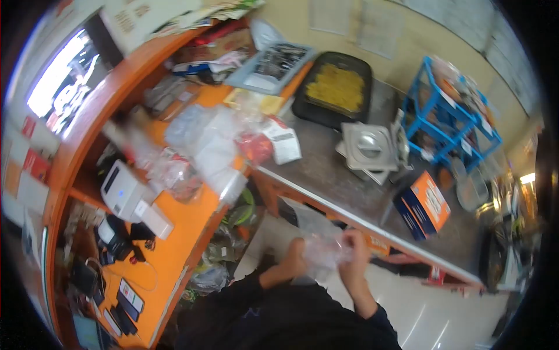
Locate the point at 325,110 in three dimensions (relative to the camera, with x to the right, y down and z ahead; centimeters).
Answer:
(21.0, -26.7, 70.5)

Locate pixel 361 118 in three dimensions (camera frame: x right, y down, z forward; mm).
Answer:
(349, -225, 648)

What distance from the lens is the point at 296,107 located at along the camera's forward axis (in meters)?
0.719

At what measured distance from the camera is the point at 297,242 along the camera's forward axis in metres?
0.312

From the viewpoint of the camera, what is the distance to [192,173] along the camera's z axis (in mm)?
559

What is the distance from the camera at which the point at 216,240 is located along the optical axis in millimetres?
983

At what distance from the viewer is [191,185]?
570mm

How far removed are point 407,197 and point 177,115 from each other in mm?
1020

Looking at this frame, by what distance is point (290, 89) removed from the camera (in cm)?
72.6

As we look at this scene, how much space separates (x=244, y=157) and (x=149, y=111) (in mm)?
665

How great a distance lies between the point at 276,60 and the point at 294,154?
21.39 inches

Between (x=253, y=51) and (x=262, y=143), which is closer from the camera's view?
(x=262, y=143)

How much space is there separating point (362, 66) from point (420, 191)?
678 mm

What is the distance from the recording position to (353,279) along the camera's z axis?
0.865 ft

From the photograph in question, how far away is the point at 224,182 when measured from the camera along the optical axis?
2.066 ft

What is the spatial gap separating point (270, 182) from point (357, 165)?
1.288 feet

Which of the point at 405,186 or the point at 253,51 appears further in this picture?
the point at 253,51

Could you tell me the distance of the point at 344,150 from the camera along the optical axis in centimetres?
51.8

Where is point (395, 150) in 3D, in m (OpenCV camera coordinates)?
(0.413, -0.080, 0.519)

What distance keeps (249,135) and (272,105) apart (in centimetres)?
20.4
